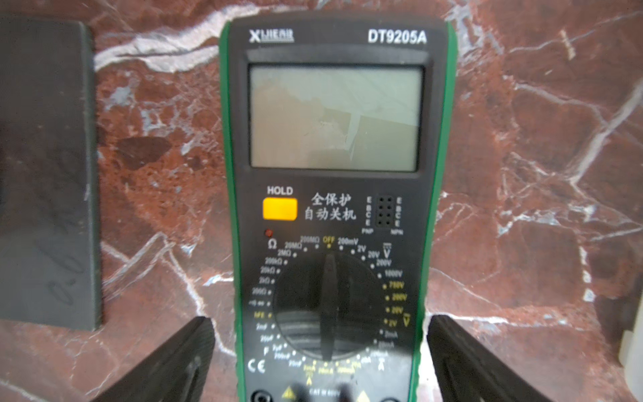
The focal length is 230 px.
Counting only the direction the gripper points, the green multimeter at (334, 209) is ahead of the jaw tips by 0.5 inches.
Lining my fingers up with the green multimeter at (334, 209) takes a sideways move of 0.2 inches right.
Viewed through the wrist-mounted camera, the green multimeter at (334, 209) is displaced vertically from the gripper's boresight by 1.9 inches up.
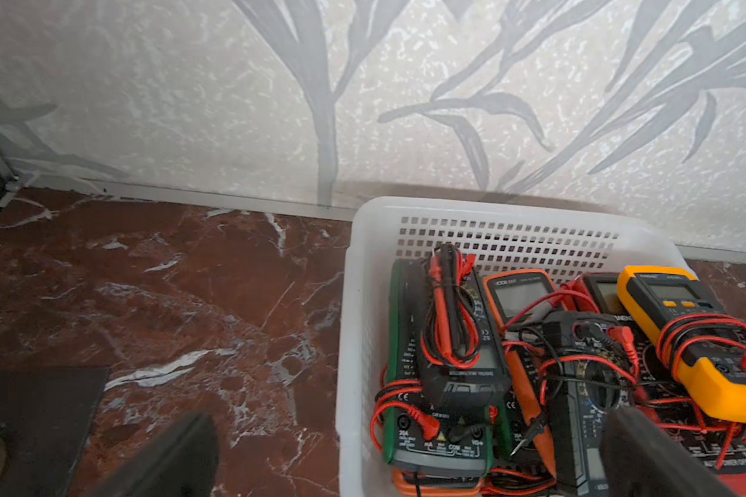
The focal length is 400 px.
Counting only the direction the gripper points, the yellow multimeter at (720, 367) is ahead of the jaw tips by 5.7 inches.
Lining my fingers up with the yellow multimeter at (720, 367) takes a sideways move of 8.8 inches right.
